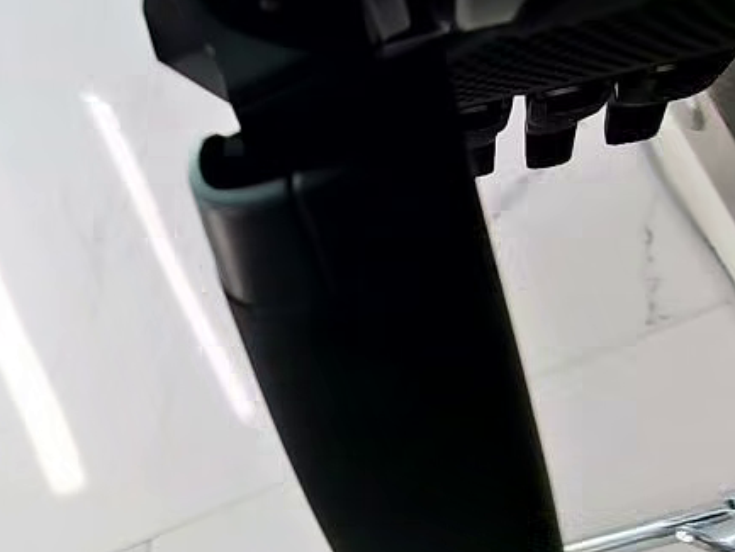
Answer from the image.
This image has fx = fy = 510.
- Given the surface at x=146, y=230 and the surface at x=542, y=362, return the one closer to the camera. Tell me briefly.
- Looks like the surface at x=542, y=362.
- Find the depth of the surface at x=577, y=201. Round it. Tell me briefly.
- Depth: 41 centimetres.
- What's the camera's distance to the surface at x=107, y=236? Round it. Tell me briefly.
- Close to 56 centimetres.
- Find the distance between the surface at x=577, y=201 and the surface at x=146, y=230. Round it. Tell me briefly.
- Just about 42 centimetres.
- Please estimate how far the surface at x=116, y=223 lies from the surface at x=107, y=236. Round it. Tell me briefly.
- 2 centimetres
